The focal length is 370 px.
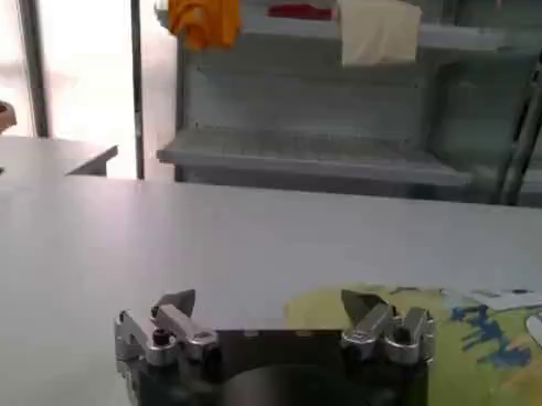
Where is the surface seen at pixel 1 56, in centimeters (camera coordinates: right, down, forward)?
(-117.4, -63.8, 151.2)

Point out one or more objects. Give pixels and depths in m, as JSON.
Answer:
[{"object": "folded lime yellow-green cotton T-shirt", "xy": [468, 330], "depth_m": 0.225}]

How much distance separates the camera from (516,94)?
0.933 metres

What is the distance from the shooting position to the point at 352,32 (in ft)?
3.062

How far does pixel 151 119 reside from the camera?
1.498m

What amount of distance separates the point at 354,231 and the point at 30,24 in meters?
1.673

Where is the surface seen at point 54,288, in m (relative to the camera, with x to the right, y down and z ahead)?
(-0.177, 0.070, 0.286)

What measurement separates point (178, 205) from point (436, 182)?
2.782ft

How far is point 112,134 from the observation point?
1.613 metres

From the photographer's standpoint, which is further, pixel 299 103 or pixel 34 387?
pixel 299 103

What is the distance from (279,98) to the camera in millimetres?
1339

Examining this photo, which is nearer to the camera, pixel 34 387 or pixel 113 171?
pixel 34 387

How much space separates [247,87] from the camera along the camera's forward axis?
4.332 ft

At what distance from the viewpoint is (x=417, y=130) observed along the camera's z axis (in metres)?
1.399

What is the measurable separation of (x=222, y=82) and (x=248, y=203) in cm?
92.2

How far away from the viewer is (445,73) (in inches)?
50.02

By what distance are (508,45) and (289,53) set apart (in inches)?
25.16

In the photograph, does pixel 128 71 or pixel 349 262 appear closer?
pixel 349 262
